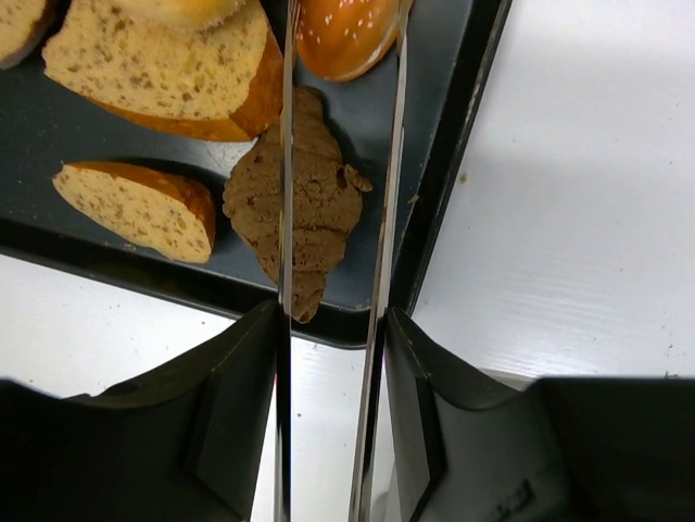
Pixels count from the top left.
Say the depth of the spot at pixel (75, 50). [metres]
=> 0.209 m.
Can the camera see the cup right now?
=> No.
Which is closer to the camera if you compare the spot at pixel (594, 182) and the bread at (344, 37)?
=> The bread at (344, 37).
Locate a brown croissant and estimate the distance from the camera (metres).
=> (311, 208), 0.212 m
